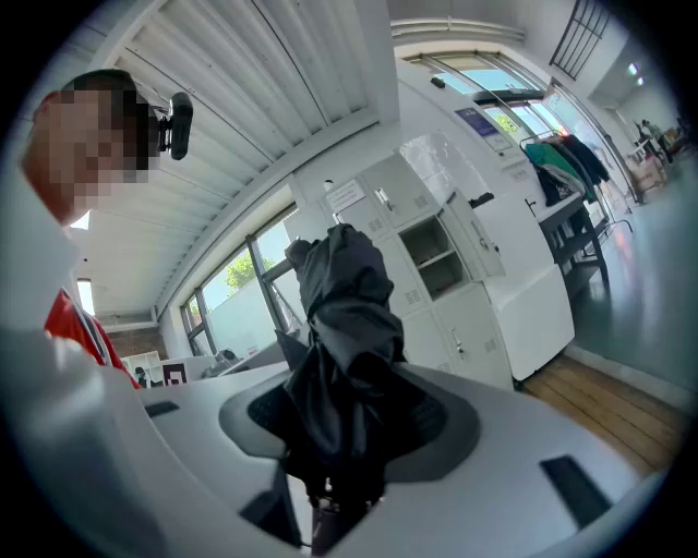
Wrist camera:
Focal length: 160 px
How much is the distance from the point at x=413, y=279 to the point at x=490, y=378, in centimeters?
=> That's roughly 75.6 cm.
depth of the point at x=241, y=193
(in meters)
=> Roughly 1.647 m.
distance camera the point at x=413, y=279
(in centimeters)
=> 83.6 cm.
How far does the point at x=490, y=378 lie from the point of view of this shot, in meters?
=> 0.687 m from the camera.
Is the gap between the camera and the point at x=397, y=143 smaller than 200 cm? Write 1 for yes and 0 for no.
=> 1
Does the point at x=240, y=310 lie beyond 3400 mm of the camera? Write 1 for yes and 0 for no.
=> 0
